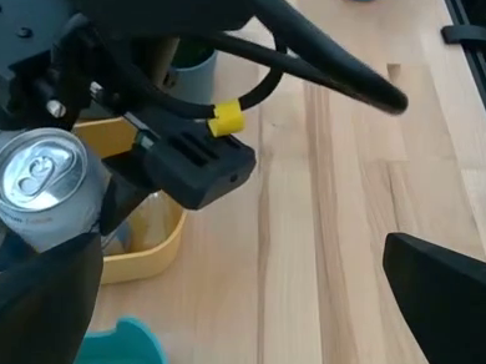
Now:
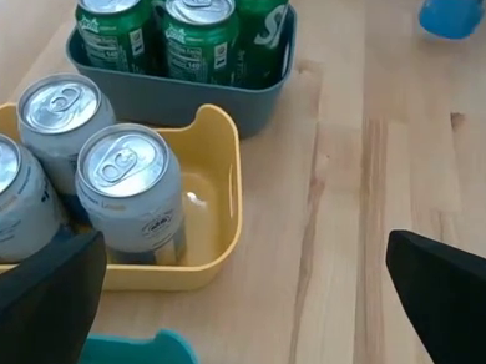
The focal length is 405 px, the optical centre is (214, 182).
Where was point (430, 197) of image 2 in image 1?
[375, 149]
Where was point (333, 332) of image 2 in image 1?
[296, 293]
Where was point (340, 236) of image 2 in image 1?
[294, 200]
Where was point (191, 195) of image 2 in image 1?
hidden
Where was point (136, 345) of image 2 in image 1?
[101, 338]
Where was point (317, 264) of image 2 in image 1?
[274, 231]
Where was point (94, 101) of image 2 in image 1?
hidden
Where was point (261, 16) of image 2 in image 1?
out of view
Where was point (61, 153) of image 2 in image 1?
out of view
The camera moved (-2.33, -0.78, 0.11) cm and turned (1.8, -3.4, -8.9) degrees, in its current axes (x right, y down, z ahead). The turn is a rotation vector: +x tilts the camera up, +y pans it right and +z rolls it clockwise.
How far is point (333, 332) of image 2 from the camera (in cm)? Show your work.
Same point in image 1: (296, 293)
Lens distortion: small
Without the rotation = (296, 293) rotated by (-1.8, 3.4, 8.9) degrees = (302, 322)
Shift in x = 302 - 333 = -31 px
Pixels from centre = 302 - 214 = 88 px
Depth = (focal length * move right - pixels from centre * move ahead) / shift = (405 * (-2.33) - 88 * 0.11) / (-31) = (-943.65 - 9.68) / (-31) = -953.33 / (-31) = 30.8 cm
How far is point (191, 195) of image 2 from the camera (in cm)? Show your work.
Same point in image 1: hidden, so can't triangulate
Depth ≈ 37.1 cm
